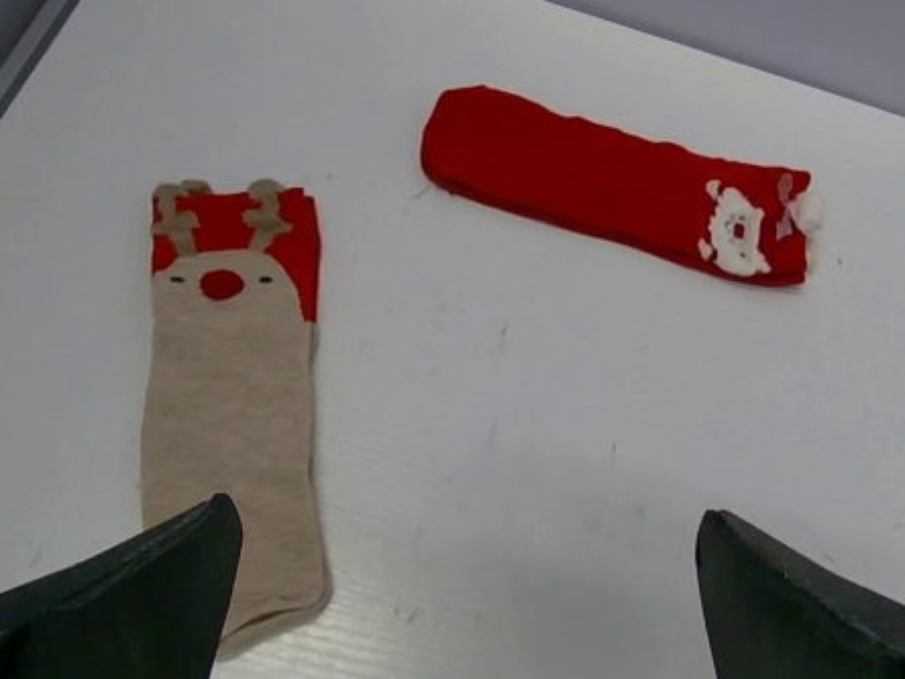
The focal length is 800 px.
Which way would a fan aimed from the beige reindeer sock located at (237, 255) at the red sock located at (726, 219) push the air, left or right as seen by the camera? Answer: Right
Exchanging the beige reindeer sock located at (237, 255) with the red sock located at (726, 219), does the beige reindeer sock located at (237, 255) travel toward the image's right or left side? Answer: Right
